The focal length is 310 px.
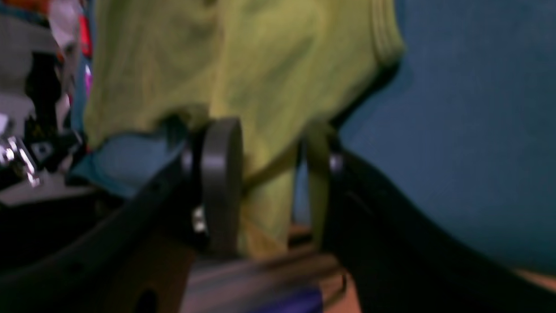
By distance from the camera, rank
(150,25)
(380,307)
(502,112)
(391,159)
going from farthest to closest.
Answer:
(150,25) → (391,159) → (502,112) → (380,307)

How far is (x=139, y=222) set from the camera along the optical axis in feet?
0.217

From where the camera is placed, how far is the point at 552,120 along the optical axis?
8.8 centimetres

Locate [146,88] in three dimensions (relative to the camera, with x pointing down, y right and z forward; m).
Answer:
(-0.071, -0.137, 0.320)

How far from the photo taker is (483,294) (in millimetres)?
48

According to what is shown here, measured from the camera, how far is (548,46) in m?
0.088

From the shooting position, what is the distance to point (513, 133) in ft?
0.312

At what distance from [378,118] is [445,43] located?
0.035 meters

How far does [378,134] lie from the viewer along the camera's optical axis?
0.418ft

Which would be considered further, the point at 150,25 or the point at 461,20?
the point at 150,25

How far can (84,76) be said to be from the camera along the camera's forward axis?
597 millimetres

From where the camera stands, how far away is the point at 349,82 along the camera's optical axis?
13.2 centimetres

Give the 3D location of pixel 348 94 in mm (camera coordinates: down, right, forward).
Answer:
(-27, 30, 134)

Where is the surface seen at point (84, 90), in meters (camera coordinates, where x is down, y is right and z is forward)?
(-0.128, -0.378, 0.592)

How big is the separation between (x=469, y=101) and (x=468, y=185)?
2.8 centimetres

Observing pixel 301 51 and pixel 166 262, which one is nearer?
pixel 166 262

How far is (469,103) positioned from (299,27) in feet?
0.254

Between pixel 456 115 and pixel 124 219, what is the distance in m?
0.106

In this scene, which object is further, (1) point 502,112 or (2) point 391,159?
(2) point 391,159

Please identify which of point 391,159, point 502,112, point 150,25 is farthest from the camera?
point 150,25

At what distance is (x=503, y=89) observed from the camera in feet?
0.316

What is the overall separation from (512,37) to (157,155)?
30.7 cm
